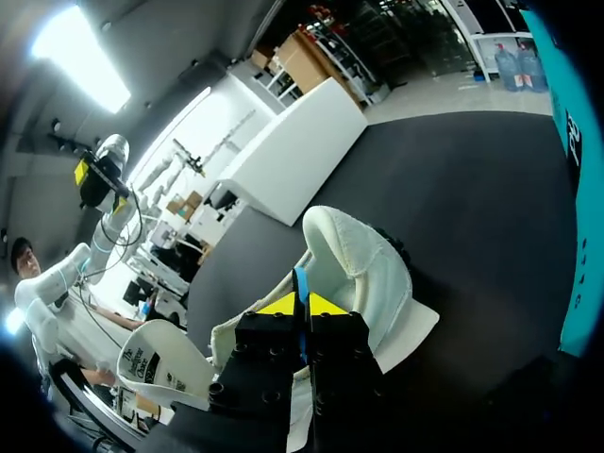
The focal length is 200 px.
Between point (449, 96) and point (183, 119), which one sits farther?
point (183, 119)

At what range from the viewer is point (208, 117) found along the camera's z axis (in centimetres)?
395.2

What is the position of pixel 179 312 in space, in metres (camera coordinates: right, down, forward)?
(-1.525, 1.109, 1.934)

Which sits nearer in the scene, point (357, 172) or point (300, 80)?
point (357, 172)

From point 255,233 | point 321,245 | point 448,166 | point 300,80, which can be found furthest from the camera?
point 300,80

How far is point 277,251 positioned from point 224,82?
5.42m

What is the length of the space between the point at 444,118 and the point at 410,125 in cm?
7.1

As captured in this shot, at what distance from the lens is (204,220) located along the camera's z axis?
11.258ft

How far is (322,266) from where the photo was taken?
12.5 cm

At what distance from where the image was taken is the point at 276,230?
40.3 centimetres

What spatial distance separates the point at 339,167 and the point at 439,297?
309 millimetres

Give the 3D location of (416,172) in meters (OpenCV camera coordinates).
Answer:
(0.148, -0.066, 0.227)

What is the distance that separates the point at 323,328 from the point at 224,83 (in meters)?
5.60

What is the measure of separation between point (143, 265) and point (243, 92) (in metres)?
4.60

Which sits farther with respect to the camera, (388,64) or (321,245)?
(388,64)

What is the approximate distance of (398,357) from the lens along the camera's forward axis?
0.11 metres

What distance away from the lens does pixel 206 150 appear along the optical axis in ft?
13.55

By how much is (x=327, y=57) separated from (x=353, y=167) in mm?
3255

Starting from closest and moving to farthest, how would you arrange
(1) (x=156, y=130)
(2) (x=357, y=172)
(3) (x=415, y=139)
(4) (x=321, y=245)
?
1. (4) (x=321, y=245)
2. (3) (x=415, y=139)
3. (2) (x=357, y=172)
4. (1) (x=156, y=130)

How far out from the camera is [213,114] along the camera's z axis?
3996 mm

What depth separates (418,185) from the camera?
21.3 cm

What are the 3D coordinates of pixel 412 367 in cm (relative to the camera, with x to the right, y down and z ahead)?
(8.2, 10.9, 10.4)

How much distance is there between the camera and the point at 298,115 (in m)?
0.33
